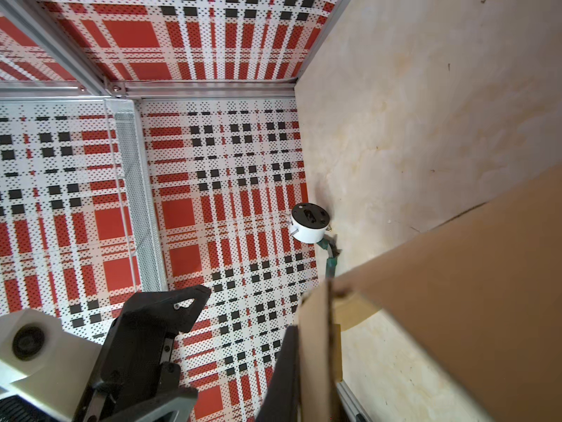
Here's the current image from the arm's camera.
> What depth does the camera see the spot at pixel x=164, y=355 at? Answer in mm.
249 millimeters
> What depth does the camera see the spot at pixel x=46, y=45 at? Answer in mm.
384 millimeters
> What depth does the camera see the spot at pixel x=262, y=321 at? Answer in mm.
686 millimeters
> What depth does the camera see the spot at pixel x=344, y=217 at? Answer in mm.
463 millimeters
